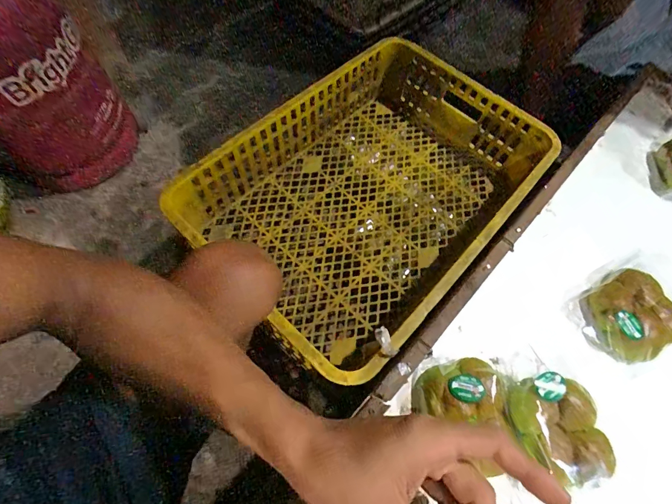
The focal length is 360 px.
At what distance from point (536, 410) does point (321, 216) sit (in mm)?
472

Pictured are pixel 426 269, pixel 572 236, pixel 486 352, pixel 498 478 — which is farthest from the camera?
pixel 426 269

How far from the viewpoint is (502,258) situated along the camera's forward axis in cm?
51.7

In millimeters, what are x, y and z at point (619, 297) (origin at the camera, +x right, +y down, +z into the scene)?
(386, 62, 484)

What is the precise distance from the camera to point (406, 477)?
19.5 cm

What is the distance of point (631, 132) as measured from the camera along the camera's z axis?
27.20 inches

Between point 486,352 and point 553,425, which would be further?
point 486,352

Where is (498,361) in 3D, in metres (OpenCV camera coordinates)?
(0.210, 0.142, 0.459)

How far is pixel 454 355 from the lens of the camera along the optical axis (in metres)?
0.453

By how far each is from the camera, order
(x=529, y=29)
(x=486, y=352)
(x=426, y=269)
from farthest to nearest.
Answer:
(x=529, y=29), (x=426, y=269), (x=486, y=352)

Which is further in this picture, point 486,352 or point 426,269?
point 426,269

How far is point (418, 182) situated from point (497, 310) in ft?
1.218

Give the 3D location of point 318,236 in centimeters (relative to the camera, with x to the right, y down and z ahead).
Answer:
(-3.5, -3.0, 68.8)

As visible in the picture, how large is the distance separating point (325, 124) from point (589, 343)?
25.51 inches

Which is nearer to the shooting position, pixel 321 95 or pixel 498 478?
pixel 498 478

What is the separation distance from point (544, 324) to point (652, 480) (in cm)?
20.2

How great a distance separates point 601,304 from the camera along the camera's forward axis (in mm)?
488

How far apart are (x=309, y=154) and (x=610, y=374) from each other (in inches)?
25.84

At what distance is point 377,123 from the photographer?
83.3cm

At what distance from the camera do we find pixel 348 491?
0.645 ft

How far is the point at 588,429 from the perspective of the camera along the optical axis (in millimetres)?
400

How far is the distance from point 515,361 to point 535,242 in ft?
0.620

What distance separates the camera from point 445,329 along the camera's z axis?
46.3 cm
